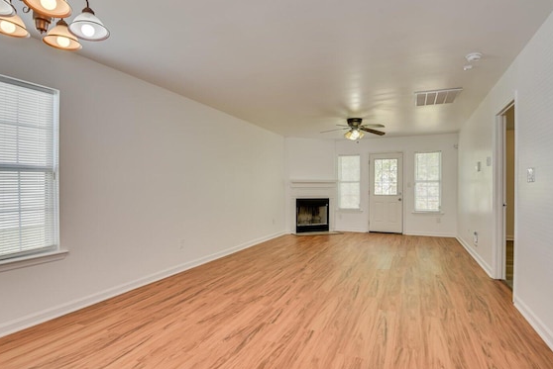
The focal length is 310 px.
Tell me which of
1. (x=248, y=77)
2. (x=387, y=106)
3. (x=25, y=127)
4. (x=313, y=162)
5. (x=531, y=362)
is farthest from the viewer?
(x=313, y=162)

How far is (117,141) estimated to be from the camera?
3496mm

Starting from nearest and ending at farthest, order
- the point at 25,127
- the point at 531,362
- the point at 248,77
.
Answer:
1. the point at 531,362
2. the point at 25,127
3. the point at 248,77

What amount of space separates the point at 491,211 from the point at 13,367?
16.6ft

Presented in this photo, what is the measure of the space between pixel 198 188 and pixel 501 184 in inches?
162

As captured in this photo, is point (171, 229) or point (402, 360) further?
point (171, 229)

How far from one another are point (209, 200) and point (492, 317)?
12.6 feet

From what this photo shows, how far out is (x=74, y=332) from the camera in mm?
2571

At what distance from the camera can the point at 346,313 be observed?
292 cm

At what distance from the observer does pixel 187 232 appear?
4.49 metres

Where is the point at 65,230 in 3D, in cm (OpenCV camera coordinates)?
(-201, 45, 298)

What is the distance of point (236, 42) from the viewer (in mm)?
2758

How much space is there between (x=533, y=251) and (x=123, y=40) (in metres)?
4.02

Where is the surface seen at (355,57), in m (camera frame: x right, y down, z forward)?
(0.78, -1.24, 3.04)

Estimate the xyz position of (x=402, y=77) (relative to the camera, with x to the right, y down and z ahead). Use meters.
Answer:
(1.46, -1.23, 3.56)

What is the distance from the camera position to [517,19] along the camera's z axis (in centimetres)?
233

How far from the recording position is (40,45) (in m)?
2.82

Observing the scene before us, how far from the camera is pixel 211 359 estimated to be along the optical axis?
2.17 m

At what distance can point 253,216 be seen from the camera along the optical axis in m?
6.30

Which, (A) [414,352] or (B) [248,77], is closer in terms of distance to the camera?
(A) [414,352]

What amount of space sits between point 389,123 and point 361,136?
0.81 metres

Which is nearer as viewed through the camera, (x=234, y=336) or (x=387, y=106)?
(x=234, y=336)

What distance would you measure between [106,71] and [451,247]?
6333 mm
